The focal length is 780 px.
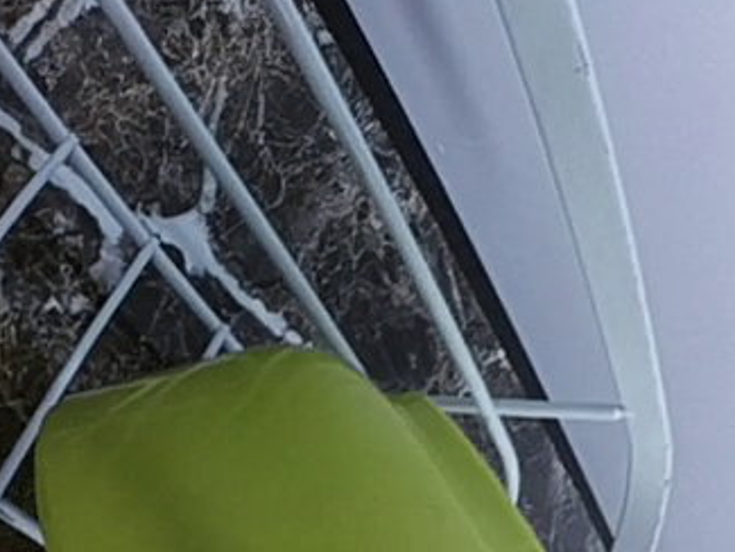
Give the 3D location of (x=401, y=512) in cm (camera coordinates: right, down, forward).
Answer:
(0.4, 2.8, 9.0)

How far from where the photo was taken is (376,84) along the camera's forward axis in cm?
26.2

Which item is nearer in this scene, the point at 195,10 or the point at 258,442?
the point at 258,442

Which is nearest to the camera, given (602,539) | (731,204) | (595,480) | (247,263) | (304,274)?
(247,263)

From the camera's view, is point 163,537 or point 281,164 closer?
point 163,537

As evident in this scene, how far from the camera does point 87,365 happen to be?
0.173 metres

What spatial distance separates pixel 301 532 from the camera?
0.084 m

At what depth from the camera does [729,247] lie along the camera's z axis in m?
0.292

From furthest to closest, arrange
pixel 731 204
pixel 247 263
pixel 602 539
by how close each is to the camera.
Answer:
pixel 602 539
pixel 731 204
pixel 247 263

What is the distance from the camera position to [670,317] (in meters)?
0.346

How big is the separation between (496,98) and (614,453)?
29.2 centimetres

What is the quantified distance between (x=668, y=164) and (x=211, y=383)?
0.224 meters

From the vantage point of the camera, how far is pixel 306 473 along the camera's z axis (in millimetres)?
89

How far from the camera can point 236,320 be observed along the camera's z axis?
0.706 ft

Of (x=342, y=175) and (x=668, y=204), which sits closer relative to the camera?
(x=342, y=175)

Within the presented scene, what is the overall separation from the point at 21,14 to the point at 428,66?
0.163 metres

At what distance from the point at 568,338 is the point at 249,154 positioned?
0.241 m

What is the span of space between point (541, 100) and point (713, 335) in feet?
0.925

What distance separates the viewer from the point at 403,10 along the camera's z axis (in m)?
0.262

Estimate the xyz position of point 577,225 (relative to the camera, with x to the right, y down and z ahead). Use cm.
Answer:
(3.4, -0.8, 12.2)

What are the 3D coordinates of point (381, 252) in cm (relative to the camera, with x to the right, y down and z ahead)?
(0.5, -0.8, 27.2)

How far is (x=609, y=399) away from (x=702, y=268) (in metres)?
0.142

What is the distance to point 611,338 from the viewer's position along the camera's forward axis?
14.1 cm
